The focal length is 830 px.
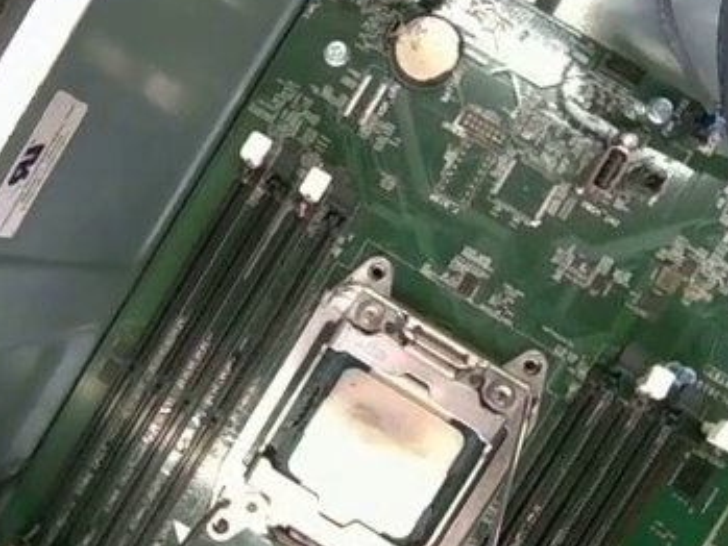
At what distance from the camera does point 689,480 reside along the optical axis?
242 millimetres

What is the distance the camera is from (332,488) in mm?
250

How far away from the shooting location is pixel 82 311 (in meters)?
0.23

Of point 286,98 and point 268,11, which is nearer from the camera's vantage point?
point 268,11

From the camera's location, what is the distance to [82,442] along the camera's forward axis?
253 mm

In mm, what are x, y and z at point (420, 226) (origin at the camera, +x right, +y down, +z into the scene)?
(17, -14, 259)

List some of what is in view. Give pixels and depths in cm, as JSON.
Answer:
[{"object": "cpu cover", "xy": [420, 355], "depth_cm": 25.3}]

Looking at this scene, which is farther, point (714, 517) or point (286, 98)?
point (286, 98)

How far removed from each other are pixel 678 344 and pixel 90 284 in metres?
0.18

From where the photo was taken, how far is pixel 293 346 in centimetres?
25.8

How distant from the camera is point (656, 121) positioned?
0.26m

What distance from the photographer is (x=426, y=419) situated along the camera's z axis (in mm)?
250

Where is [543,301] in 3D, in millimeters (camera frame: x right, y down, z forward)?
(55, 9, 260)

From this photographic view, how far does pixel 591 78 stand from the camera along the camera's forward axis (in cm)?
26.1

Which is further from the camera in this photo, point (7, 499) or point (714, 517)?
point (7, 499)

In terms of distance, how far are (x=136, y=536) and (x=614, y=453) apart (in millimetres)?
150

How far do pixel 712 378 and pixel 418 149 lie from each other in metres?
0.11

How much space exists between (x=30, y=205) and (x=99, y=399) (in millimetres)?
115
